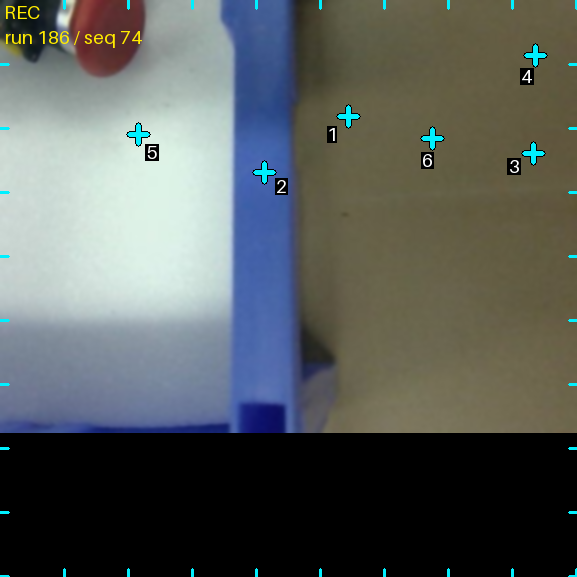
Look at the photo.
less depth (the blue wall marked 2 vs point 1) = The blue wall marked 2.
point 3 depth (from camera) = 247 millimeters.
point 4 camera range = 253 millimeters.
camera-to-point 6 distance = 252 millimeters.
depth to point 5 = 243 millimeters.
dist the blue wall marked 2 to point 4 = 174 millimeters.
